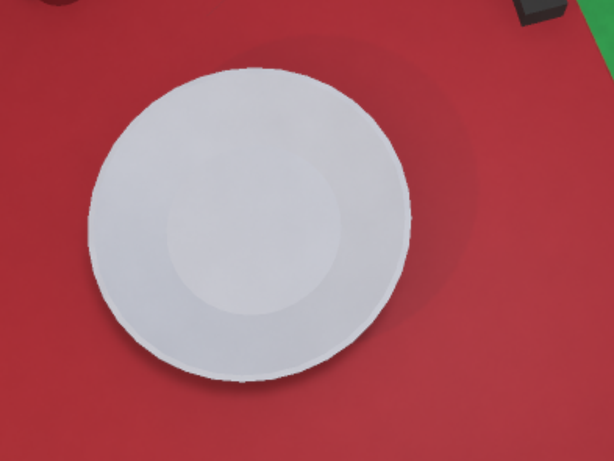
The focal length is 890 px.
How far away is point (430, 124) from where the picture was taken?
1.533 feet

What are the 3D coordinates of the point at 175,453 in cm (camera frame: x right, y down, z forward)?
(-6.4, 10.9, 43.4)

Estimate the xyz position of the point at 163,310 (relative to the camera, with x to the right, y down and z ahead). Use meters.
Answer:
(-0.071, 0.039, 0.440)

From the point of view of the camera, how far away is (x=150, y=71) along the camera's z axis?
0.49m

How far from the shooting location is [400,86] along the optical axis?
474mm

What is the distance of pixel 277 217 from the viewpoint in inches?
17.98

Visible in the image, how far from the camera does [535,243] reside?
1.463 feet

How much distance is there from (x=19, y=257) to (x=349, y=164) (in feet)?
0.58

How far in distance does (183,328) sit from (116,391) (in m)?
0.05

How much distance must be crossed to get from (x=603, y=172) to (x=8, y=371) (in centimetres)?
31.9

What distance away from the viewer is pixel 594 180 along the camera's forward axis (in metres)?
0.45

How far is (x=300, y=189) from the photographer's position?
1.508 feet

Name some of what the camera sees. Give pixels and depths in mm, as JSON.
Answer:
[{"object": "plate", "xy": [249, 224], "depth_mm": 457}]

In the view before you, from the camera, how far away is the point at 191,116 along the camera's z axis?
0.46 metres
